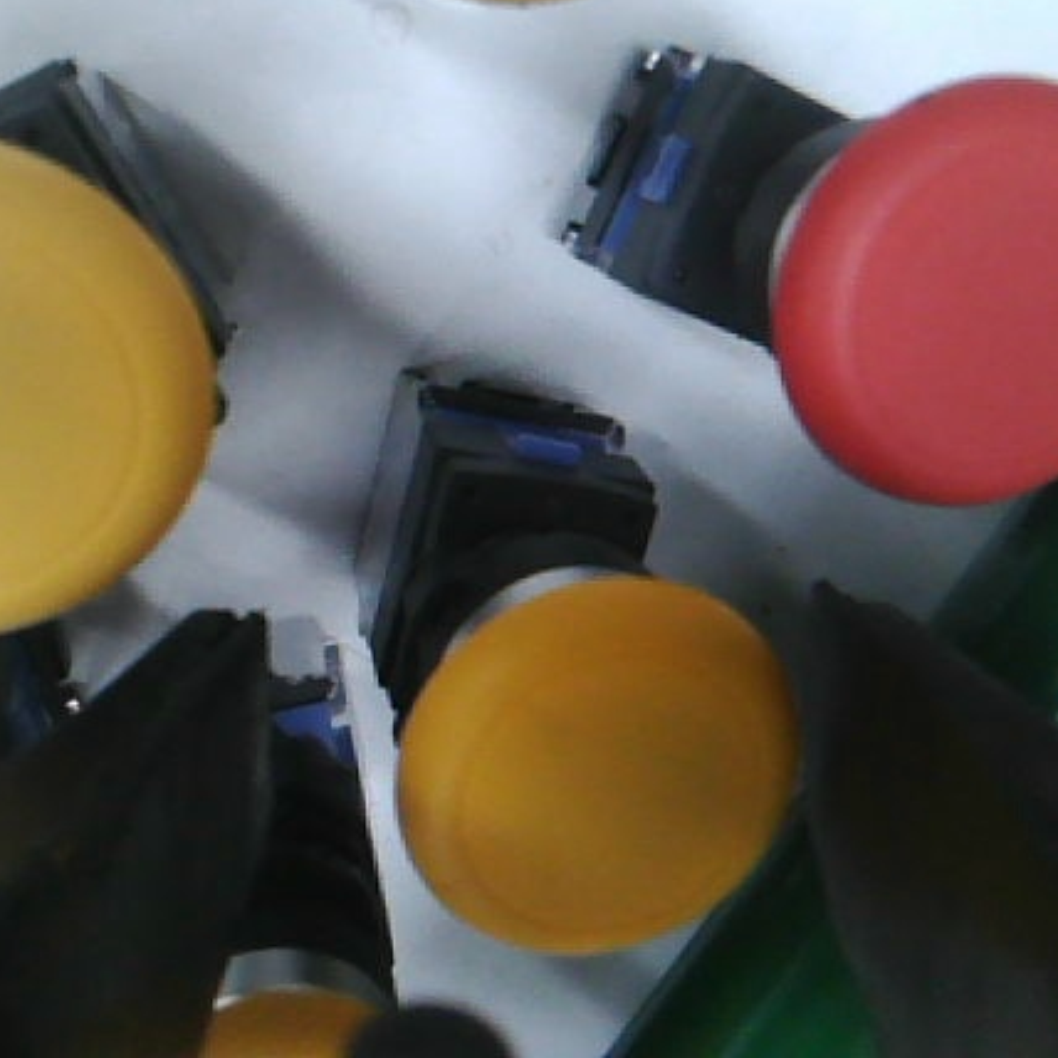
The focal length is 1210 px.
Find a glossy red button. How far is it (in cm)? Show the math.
Location: (982, 285)
Edges: (912, 499), (1050, 84)
Apparent size = √((1050 - 912)² + (499 - 84)²) = 437 px
True size ≈ 3.7 cm
Depth = focal length × true size / apparent size = 1210 × 3.7 / 437 = 10.2 cm
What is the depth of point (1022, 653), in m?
0.13
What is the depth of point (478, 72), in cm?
16.4
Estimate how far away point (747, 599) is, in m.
0.20
